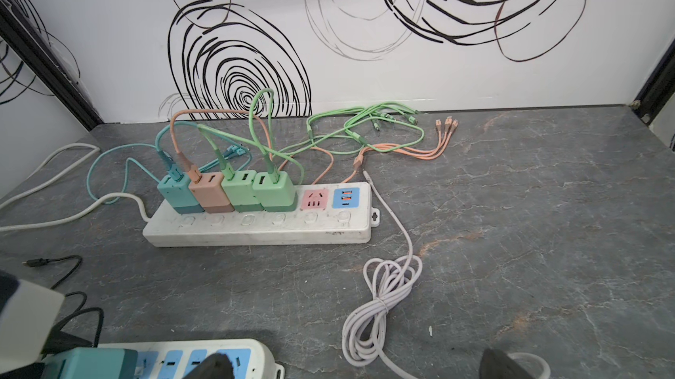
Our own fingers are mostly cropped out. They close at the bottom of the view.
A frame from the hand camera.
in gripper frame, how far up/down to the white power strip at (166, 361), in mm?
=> down by 132
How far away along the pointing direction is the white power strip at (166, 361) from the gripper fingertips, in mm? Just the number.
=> 96
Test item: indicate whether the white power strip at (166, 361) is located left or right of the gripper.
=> left
